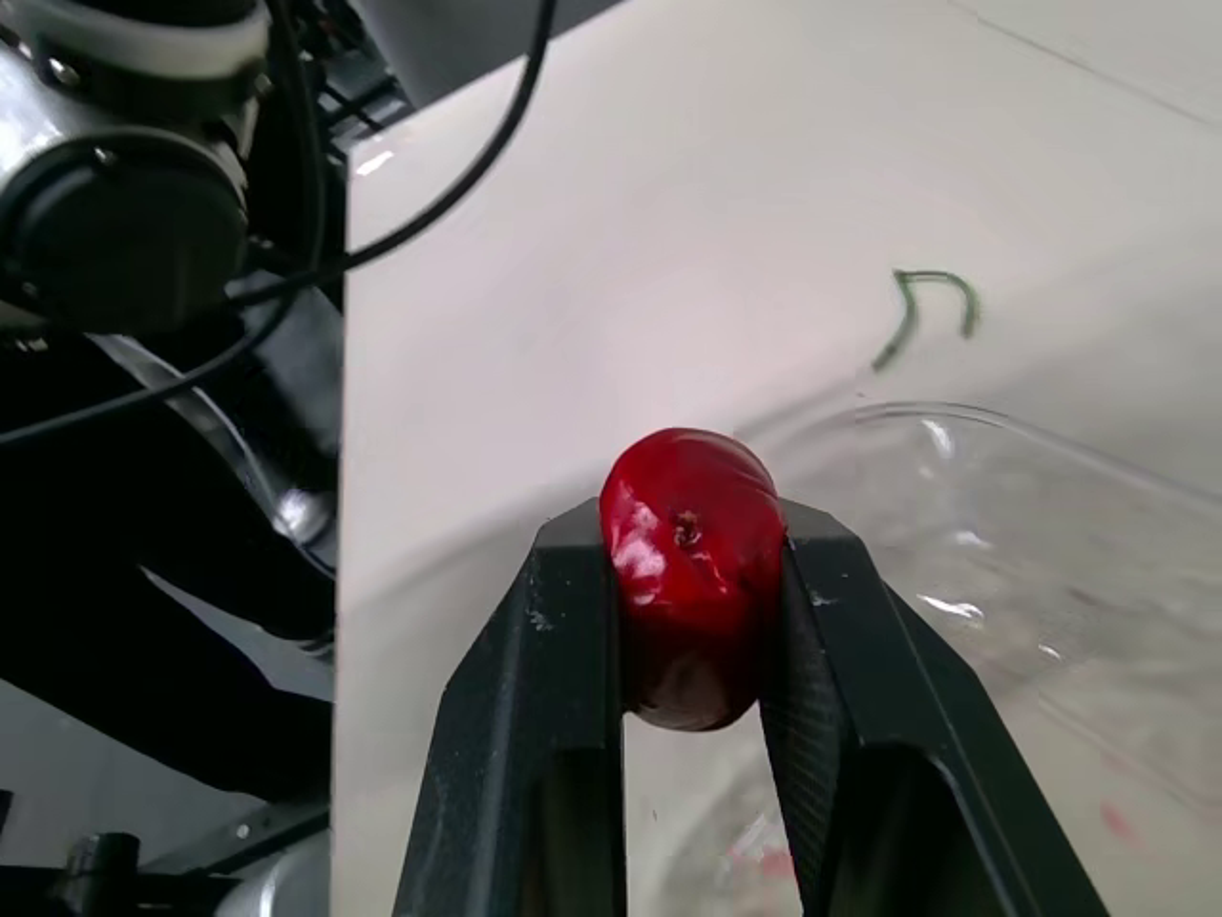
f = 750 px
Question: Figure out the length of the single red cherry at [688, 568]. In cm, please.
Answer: roughly 3 centimetres

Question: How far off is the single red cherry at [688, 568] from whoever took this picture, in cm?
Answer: roughly 7 centimetres

